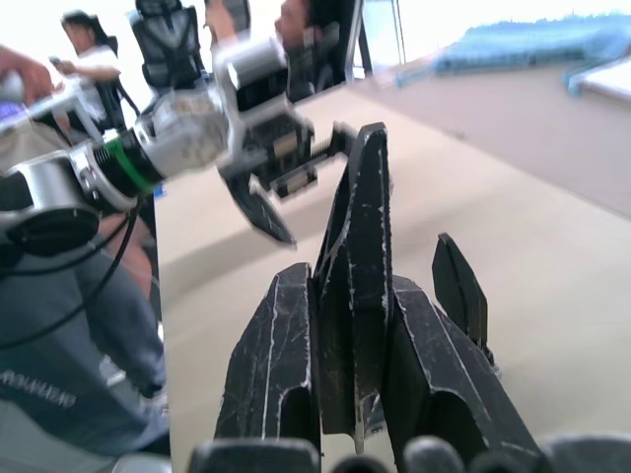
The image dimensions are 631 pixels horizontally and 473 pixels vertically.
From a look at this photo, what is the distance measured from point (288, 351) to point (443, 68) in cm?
72.3

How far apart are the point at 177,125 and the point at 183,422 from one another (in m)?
0.239

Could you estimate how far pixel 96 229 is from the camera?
359mm

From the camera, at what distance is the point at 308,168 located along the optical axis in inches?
12.55

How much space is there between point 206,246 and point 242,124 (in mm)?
195

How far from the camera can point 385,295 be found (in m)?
0.067

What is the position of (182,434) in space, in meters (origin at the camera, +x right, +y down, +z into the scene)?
(-0.095, 0.138, 0.269)

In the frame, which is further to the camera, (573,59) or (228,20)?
(228,20)

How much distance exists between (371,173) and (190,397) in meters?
0.277

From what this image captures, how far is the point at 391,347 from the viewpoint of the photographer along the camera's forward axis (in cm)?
7.0

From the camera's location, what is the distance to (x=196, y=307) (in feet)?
1.195

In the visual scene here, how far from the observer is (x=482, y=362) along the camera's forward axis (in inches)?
2.40

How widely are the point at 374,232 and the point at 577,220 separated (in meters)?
0.324

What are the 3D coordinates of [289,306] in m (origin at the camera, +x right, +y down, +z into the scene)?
(-0.005, 0.013, 0.070)

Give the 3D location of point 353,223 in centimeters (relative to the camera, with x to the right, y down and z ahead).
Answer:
(0.6, -0.2, 6.9)

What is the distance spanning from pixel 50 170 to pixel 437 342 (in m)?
0.376

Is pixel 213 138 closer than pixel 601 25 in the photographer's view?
Yes

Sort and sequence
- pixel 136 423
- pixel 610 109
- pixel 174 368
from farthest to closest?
pixel 136 423 > pixel 610 109 > pixel 174 368

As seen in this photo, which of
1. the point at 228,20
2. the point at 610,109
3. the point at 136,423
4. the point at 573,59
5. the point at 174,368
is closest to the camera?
the point at 174,368

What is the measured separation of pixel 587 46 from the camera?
1.776 ft

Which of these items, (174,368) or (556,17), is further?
(556,17)

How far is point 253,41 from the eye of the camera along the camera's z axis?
262 millimetres

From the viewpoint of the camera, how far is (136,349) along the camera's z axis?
96.9 cm
